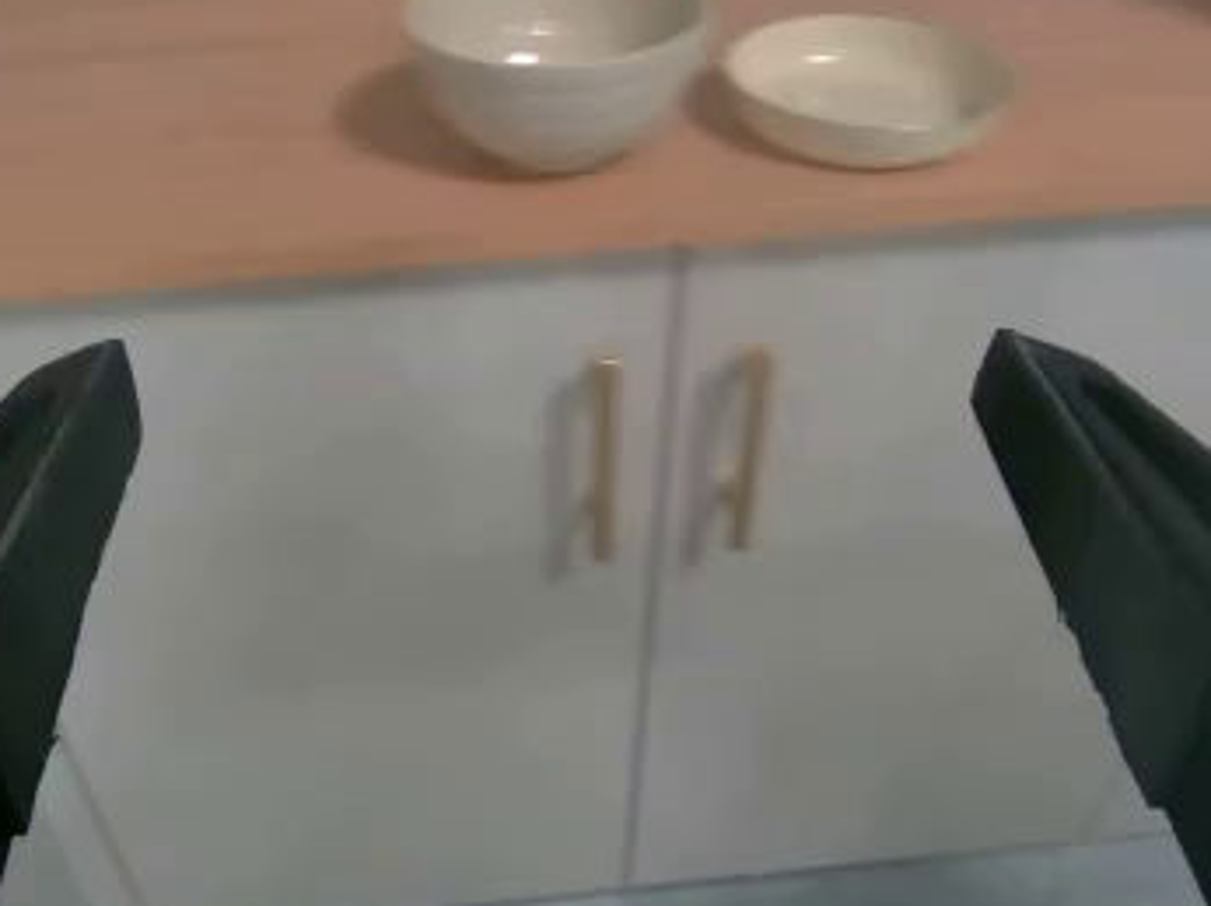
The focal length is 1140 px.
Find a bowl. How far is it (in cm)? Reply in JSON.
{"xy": [558, 33], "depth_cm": 57.6}
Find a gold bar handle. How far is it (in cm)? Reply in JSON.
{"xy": [603, 365], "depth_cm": 54.2}
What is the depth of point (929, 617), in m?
0.721
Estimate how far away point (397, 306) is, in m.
0.509
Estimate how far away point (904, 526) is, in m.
0.659
